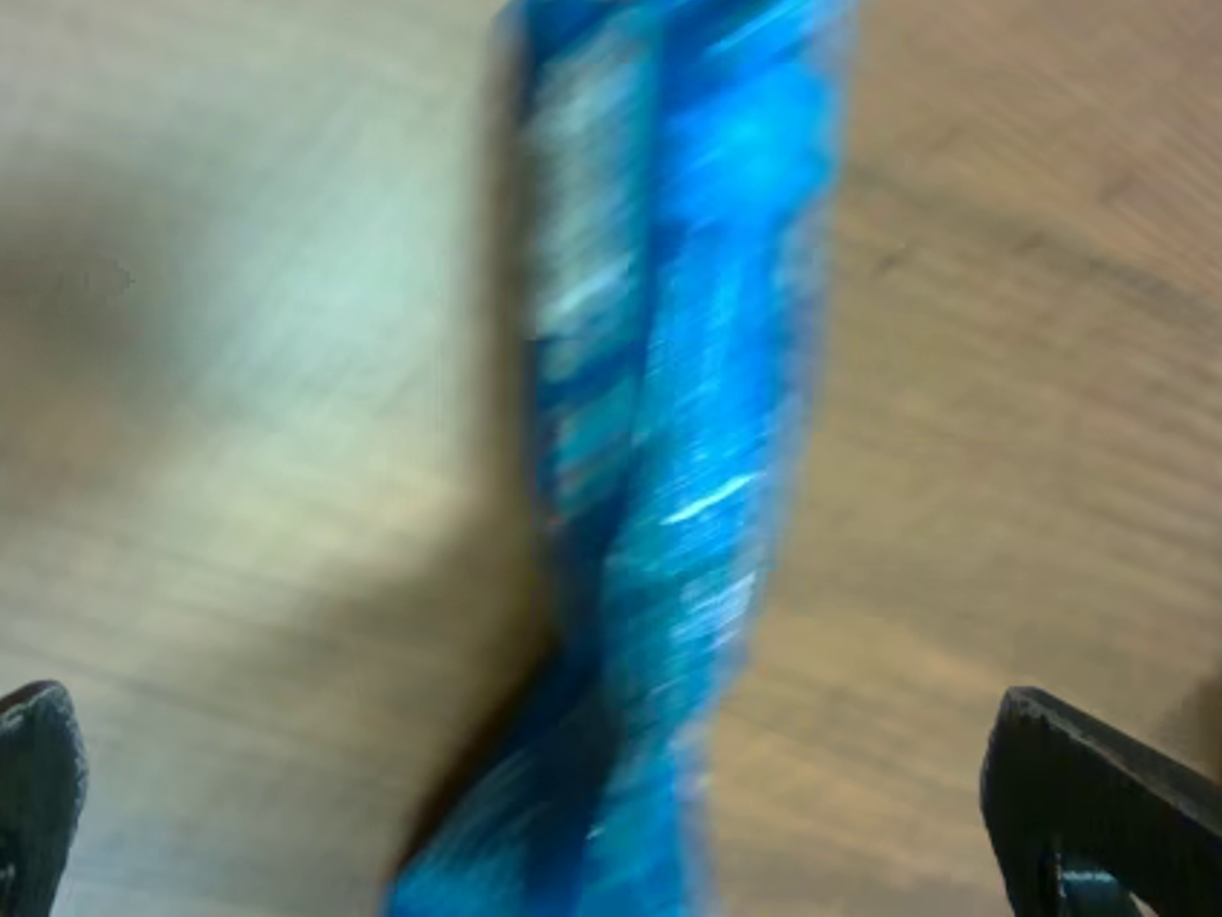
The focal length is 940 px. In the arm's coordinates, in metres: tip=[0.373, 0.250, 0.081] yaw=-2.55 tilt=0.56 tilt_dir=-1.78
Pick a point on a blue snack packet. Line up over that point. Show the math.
Blue snack packet: at (681, 99)
Going straight down, the gripper lands at: (338, 559)
Gap right in the image ≈ 0.052 m
Gap up in the image ≈ 0.083 m
Image right, in the arm's axes = (cos(yaw), sin(yaw)) = (cos(-2.55), sin(-2.55)) = (-0.830, -0.558)
Image up, in the arm's axes = (-sin(yaw), cos(yaw)) = (0.558, -0.830)
Move = gap right × image right + gap up × image up = 0.052 × (-0.830, -0.558) + 0.083 × (0.558, -0.830) = (0.003, -0.098) m
Target = tip + move = (0.373, 0.250) + (0.003, -0.098) = (0.376, 0.152) m
Length of the move = √(0.003² + (-0.098)²) = 0.098 m
Already lined up (within 0.02 m)? 0.098 ≥ 0.02, so no
